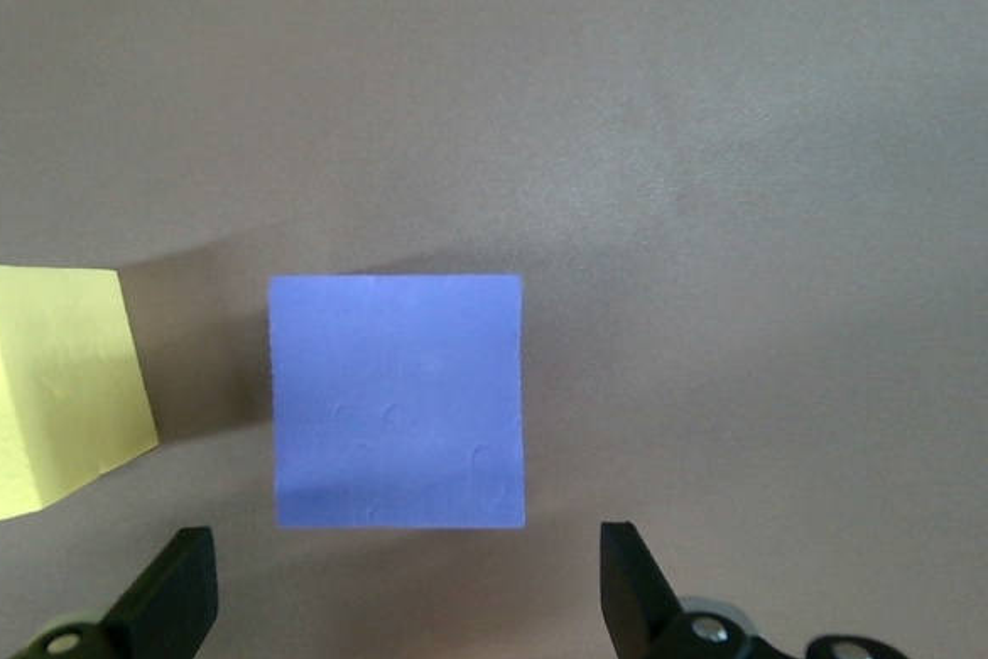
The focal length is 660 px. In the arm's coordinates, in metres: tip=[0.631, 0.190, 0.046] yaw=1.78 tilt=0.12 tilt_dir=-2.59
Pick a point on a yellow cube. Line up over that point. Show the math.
Yellow cube: pixel (29, 406)
Going straight down, the gripper lands at: (423, 479)
Error right in the image ≈ -0.093 m
Error up in the image ≈ 0.034 m
Image right, in the arm's axes = (cos(yaw), sin(yaw)) = (cos(1.78), sin(1.78)) = (-0.208, 0.978)
Image up, in the arm's axes = (-sin(yaw), cos(yaw)) = (-0.978, -0.208)
Move = error right * image right + error up * image up = -0.093 * (-0.208, 0.978) + 0.034 * (-0.978, -0.208) = (-0.014, -0.098) m
New position = tip + move = (0.631, 0.190) + (-0.014, -0.098) = (0.617, 0.092) m
Length of the move = sqrt((-0.014)^2 + (-0.098)^2) = 0.099 m
Lined up before the move (within 0.02 m)? 0.099 >= 0.02, so no
